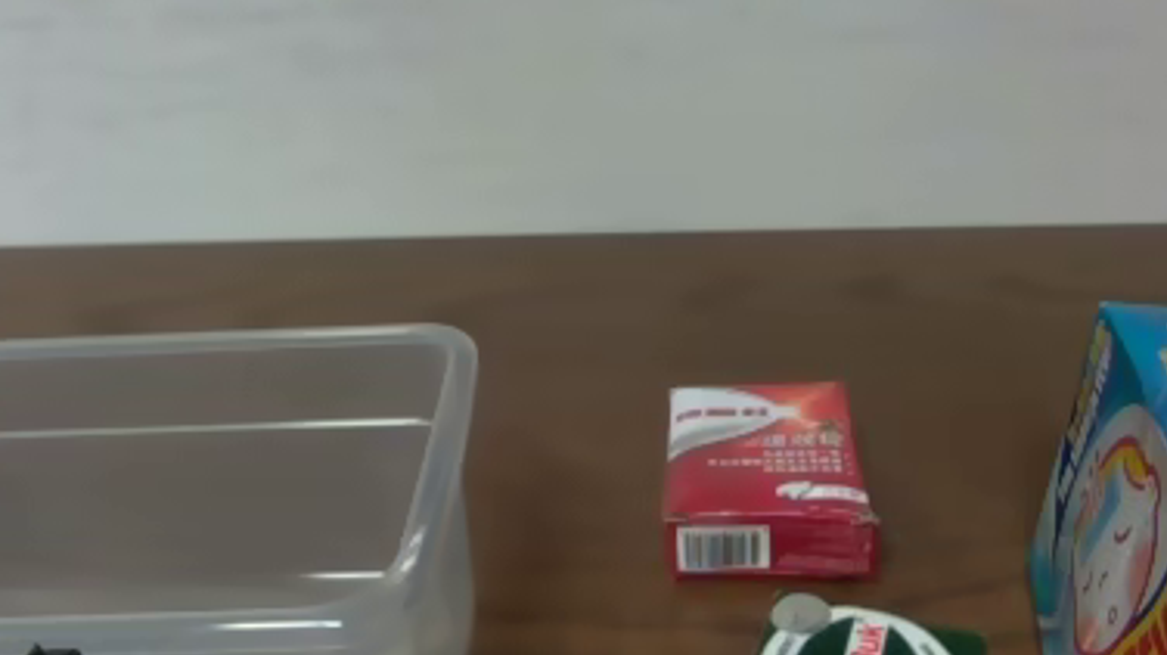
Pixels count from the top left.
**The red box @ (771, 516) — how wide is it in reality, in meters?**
0.065 meters

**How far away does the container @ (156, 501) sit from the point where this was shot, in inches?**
13.9 inches

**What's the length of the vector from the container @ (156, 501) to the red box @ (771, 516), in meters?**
0.213 meters

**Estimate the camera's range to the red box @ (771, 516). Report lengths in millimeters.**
330 millimeters

